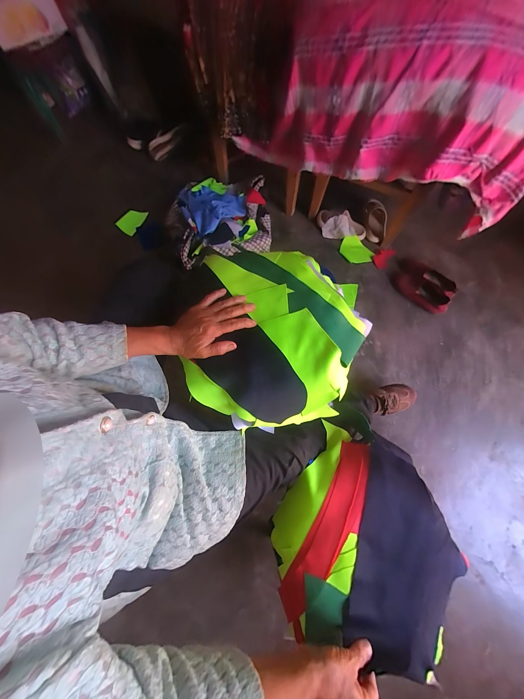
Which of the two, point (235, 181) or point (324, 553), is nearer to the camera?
point (324, 553)

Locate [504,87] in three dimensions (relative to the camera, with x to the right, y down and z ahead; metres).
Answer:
(0.472, -0.510, 0.443)

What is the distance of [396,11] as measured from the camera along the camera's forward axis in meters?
0.448

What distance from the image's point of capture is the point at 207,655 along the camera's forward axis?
0.304 meters

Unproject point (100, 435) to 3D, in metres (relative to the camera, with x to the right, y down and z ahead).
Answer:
(-0.181, 0.096, 0.255)

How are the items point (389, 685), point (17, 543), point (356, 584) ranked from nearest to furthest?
1. point (17, 543)
2. point (356, 584)
3. point (389, 685)

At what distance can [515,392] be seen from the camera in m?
0.823

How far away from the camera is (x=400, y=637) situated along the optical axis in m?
0.376

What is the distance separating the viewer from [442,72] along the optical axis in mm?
451

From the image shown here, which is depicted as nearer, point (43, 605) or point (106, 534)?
point (43, 605)

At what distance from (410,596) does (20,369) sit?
67.3 centimetres

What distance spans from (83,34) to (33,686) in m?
2.125

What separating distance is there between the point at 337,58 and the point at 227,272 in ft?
1.748

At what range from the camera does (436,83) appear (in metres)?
0.465

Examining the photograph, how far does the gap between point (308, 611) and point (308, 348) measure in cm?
47.5

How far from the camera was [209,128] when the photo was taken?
2.532ft

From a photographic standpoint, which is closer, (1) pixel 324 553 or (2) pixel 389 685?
(1) pixel 324 553

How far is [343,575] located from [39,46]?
2153mm

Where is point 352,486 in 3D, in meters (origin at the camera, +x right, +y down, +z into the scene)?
(0.187, 0.283, 0.469)

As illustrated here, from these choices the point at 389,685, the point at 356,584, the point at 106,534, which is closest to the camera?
the point at 106,534

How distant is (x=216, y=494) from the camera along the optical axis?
1.329 feet

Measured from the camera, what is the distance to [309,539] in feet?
1.449

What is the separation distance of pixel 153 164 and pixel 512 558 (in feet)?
6.678
